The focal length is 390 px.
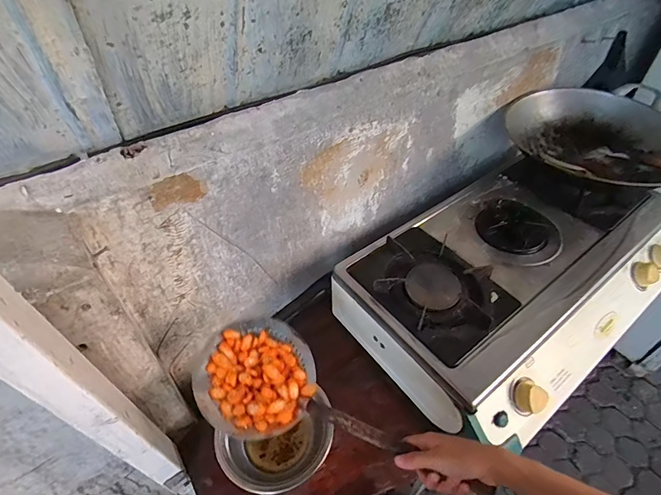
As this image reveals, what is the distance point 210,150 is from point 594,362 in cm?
75.4

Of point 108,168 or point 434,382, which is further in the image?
point 434,382

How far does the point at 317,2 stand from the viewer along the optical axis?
0.55m

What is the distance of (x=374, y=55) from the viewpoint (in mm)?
758

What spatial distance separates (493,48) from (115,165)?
0.79 m

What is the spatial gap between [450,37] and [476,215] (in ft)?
1.34

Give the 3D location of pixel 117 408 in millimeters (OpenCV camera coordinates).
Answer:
(-256, 193, 464)

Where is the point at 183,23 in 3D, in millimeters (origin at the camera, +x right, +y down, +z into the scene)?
(-174, -266, 464)

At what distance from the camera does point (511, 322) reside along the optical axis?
2.063 feet

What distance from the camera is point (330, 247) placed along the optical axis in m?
0.85

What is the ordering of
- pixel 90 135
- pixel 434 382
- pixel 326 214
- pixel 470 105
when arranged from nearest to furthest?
pixel 90 135
pixel 434 382
pixel 326 214
pixel 470 105

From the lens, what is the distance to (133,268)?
0.57 m

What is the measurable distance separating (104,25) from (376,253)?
1.768 feet

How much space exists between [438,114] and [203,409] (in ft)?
2.27

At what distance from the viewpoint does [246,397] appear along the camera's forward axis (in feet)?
1.79

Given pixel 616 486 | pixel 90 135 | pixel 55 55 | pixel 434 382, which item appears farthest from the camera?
pixel 616 486

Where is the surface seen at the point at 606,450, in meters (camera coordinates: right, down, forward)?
(0.971, 0.715, 1.346)

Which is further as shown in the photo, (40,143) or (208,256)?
(208,256)

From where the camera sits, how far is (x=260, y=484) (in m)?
0.61

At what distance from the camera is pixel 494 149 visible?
101.8cm

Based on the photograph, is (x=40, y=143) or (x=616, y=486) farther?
(x=616, y=486)

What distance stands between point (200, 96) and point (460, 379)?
0.58 meters

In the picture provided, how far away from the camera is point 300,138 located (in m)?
0.62
